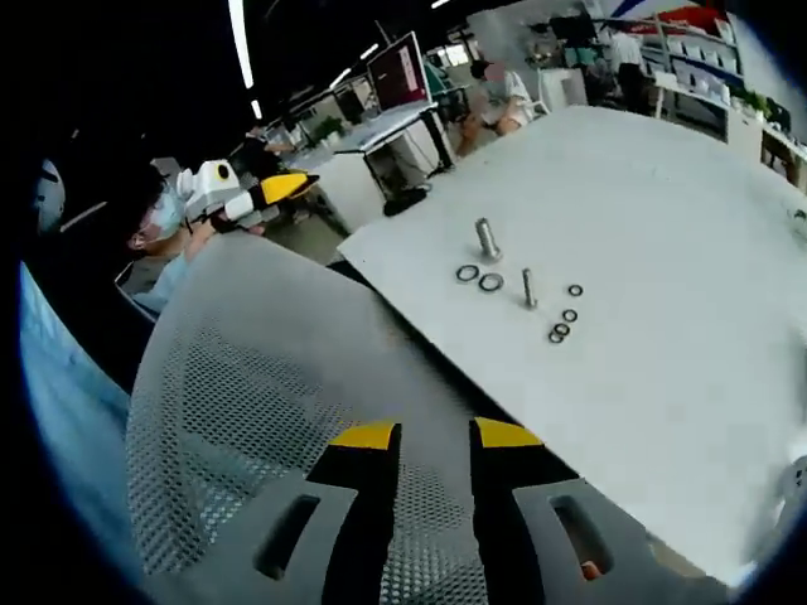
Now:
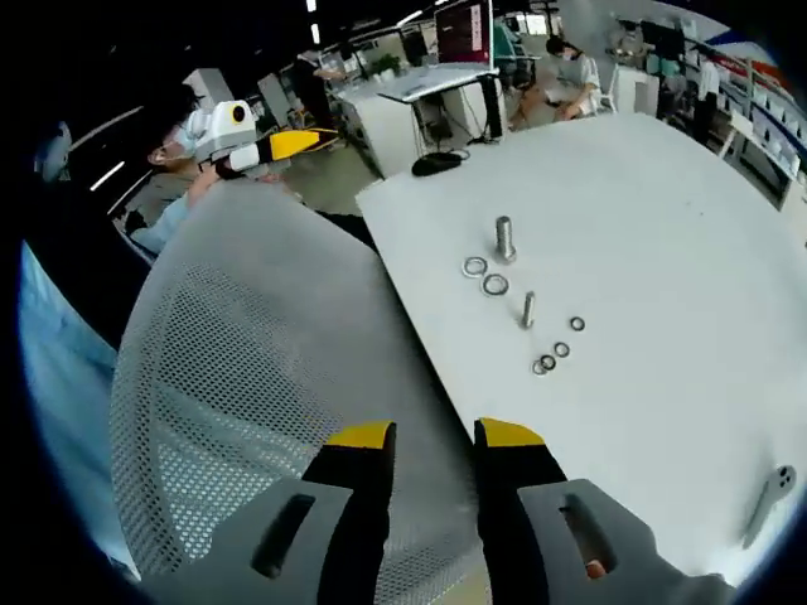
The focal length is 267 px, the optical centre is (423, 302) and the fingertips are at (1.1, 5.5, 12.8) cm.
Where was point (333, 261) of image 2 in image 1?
[334, 296]
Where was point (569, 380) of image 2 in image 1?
[582, 343]
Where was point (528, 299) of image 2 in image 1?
[526, 276]
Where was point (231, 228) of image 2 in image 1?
[233, 278]
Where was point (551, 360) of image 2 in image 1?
[564, 327]
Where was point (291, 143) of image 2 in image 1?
[282, 185]
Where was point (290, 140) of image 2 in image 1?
[280, 183]
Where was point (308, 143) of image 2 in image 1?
[297, 183]
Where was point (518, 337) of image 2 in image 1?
[526, 317]
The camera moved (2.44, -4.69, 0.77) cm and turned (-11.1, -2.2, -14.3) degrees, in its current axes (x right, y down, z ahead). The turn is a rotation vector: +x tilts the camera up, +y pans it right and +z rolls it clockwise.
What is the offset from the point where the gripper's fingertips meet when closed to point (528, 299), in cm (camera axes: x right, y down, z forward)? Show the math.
Same point in image 1: (526, 276)
Lens distortion: small
Corrected for the turn = (526, 276) rotated by (11.1, 2.2, 14.3) degrees = (551, 251)
Disparity in y = 251 - 299 = -48 px
Pixels from centre = 251 - 302 = -51 px
Depth = (focal length * move down - pixels from centre * move ahead) / disparity = (267 * (-4.69) - (-51) * 0.77) / (-48) = (-1252.23 - (-39.27)) / (-48) = -1212.96 / (-48) = 25.3 cm
Right of the camera ≈ 10.5 cm
Down from the camera ≈ -0.3 cm
Offset = (right, down, depth) - fingertips = (10.5, -0.3, 25.3) - (1.1, 5.5, 12.8) = (9.4, -5.8, 12.5) cm
Between the fingers? no
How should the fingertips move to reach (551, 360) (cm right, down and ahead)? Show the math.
Same point in image 1: (564, 327)
Lens distortion: small
Corrected for the turn = (564, 327) rotated by (11.1, 2.2, 14.3) degrees = (571, 311)
Disparity in y = 311 - 360 = -49 px
Pixels from centre = 311 - 302 = 9 px
Depth = (focal length * move down - pixels from centre * move ahead) / disparity = (267 * (-4.69) - 9 * 0.77) / (-49) = (-1252.23 - 6.93) / (-49) = -1259.16 / (-49) = 25.7 cm
Right of the camera ≈ 13.6 cm
Down from the camera ≈ 6.2 cm
Offset = (right, down, depth) - fingertips = (13.6, 6.2, 25.7) - (1.1, 5.5, 12.8) = (12.5, 0.7, 12.9) cm
Between the fingers? no
